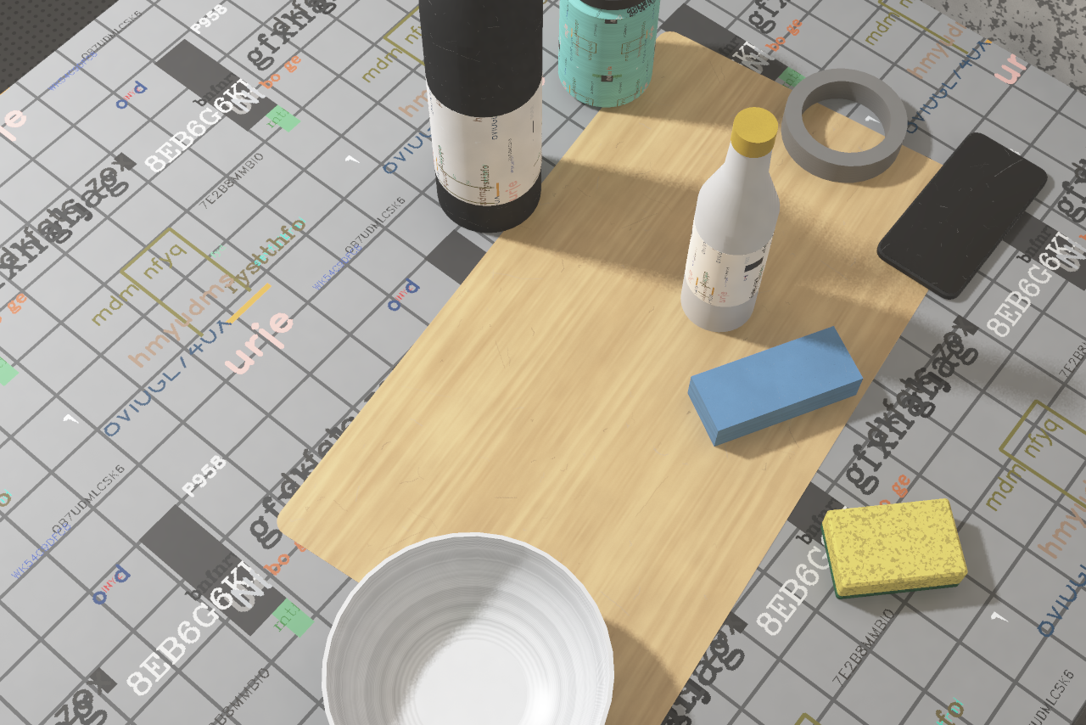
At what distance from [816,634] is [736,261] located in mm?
278

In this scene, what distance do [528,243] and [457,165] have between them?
0.104 m

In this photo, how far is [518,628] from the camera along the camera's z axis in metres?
1.052

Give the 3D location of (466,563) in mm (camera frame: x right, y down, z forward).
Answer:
(-55, 143, 1045)

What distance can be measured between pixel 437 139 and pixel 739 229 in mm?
253

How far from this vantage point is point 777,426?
44.83 inches

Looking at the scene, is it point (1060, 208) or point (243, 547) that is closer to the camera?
point (243, 547)

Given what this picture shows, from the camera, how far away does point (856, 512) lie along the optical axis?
1075 millimetres

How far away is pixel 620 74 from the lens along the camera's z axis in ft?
4.065

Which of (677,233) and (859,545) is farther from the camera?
(677,233)

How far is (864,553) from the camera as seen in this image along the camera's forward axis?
1.060 metres

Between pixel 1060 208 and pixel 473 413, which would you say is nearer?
pixel 473 413

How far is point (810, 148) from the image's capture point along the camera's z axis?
4.050ft

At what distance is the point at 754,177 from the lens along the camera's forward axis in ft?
3.333

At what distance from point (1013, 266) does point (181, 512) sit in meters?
0.694

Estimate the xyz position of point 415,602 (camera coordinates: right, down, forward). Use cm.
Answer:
(-9.1, 17.1, 104.7)

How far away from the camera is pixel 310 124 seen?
1.273 meters
